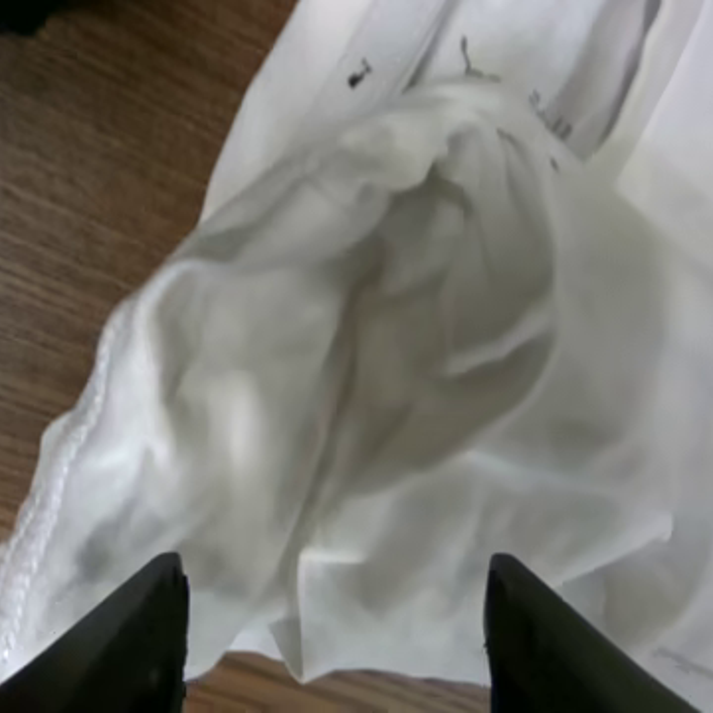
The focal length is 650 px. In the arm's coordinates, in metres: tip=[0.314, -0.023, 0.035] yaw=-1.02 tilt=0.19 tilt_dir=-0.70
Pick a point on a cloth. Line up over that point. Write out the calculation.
Cloth: pixel (430, 377)
Where the gripper would land: (303, 452)
Error right in the image ≈ 0.025 m
Error up in the image ≈ 0.014 m
Image right, in the arm's axes = (cos(yaw), sin(yaw)) = (cos(-1.02), sin(-1.02)) = (0.523, -0.852)
Image up, in the arm's axes = (-sin(yaw), cos(yaw)) = (0.852, 0.523)
Move = error right · image right + error up · image up = 0.025 · (0.523, -0.852) + 0.014 · (0.852, 0.523) = (0.025, -0.014) m
New position = tip + move = (0.314, -0.023) + (0.025, -0.014) = (0.339, -0.037) m
Distance to move = √(0.025² + (-0.014)²) = 0.029 m
Lined up already (within 0.02 m)? 0.029 ≥ 0.02, so no
